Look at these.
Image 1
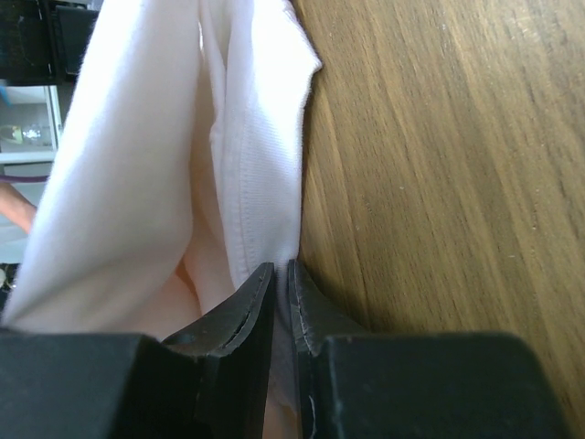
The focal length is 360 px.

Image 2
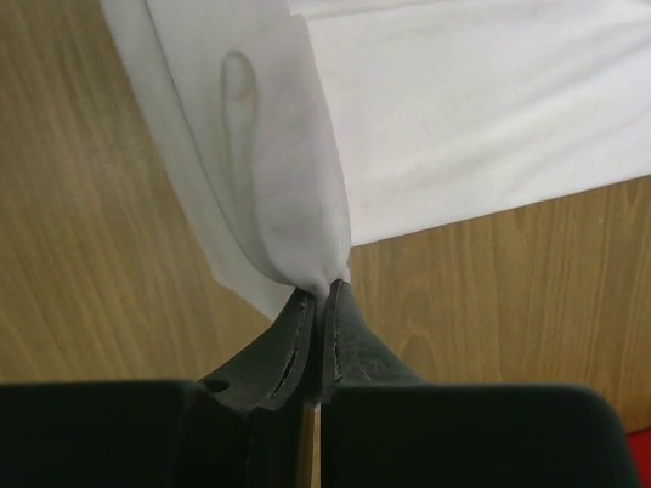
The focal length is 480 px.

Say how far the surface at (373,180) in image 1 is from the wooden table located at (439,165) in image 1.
2 cm

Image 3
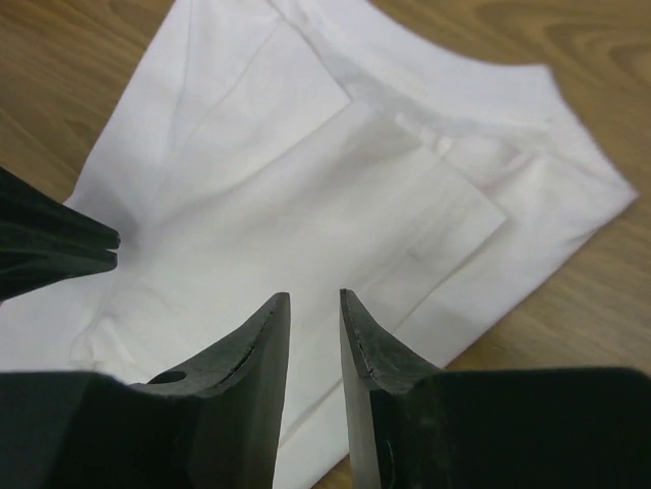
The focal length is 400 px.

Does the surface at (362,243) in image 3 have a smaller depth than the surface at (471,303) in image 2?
yes

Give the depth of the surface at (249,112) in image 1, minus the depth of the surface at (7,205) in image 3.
-6 cm

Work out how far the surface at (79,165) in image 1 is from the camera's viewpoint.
11 cm

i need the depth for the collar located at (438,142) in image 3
20 cm

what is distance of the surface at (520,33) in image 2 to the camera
22 cm

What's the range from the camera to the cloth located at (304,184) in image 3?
23 cm

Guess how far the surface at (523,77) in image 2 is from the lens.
23 cm

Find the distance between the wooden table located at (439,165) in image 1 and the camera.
8 cm

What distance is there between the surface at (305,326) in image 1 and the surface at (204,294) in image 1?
10 cm

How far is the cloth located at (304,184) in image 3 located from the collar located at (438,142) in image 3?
8 cm

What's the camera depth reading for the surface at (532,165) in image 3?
19 cm

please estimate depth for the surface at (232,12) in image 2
16 cm

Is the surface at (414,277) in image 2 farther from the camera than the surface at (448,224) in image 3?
yes

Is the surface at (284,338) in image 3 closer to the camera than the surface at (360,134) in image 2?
yes

